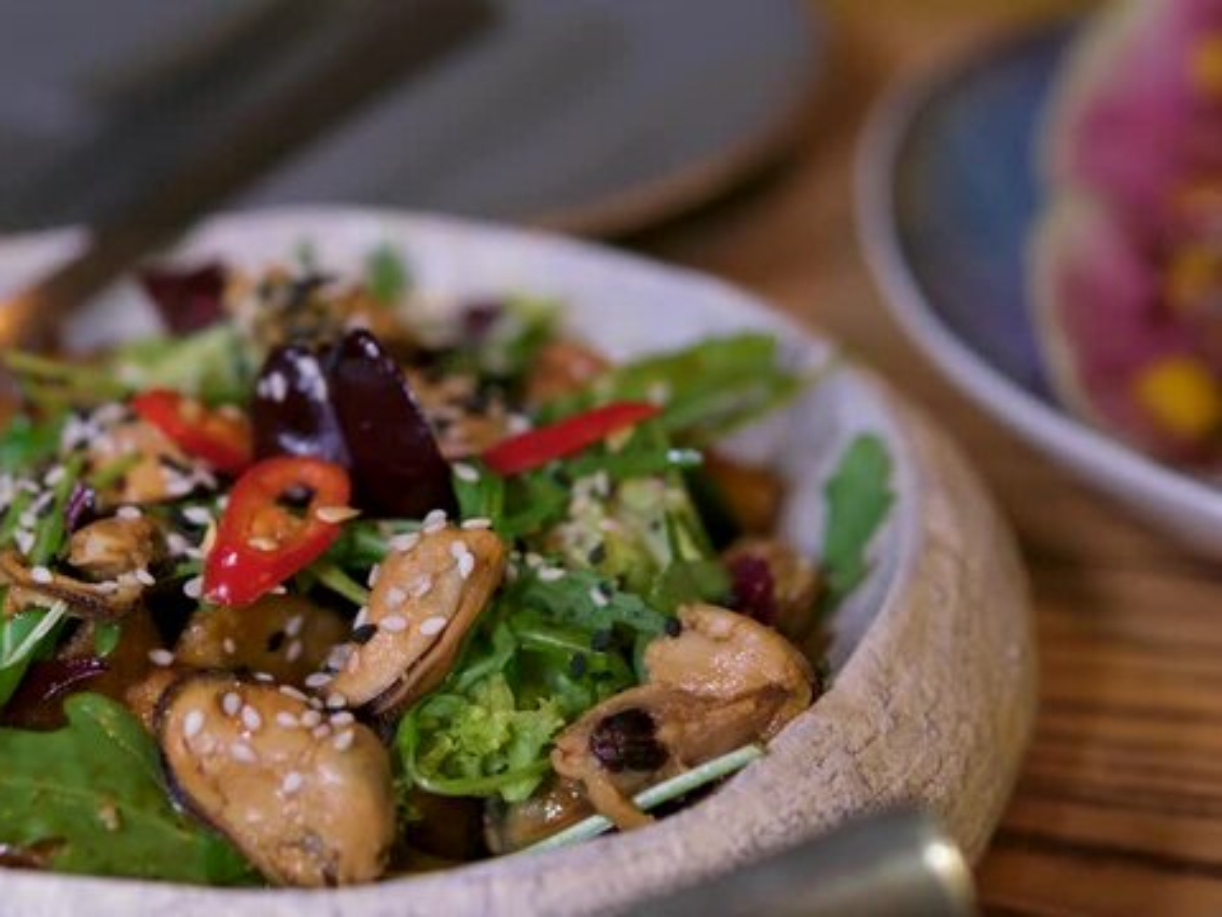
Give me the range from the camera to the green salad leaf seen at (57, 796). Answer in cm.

38.5 cm

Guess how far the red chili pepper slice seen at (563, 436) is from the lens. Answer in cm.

45.6 cm

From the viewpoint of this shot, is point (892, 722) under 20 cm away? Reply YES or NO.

NO

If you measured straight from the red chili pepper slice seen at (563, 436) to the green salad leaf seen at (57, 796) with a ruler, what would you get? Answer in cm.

11.3 cm

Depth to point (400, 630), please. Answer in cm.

40.2 cm

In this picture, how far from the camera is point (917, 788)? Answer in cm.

39.4 cm

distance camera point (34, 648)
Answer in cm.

41.0 cm

